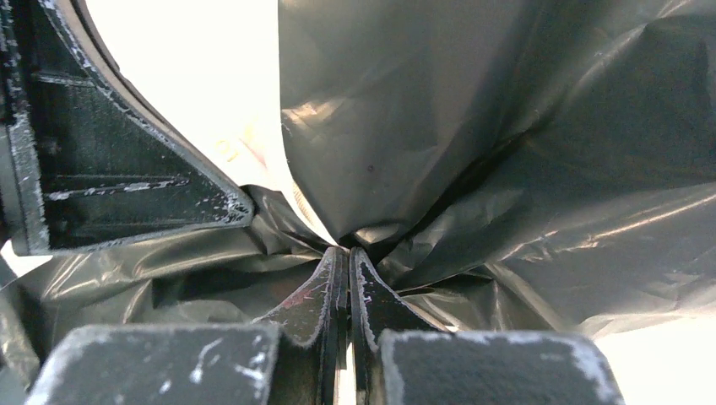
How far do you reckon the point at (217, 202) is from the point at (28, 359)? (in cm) 20.1 centimeters
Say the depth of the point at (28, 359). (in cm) 23.8 centimeters
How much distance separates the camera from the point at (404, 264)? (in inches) 6.5 inches
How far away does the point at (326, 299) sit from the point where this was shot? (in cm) 9.1 centimeters
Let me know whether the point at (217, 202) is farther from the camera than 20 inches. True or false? false
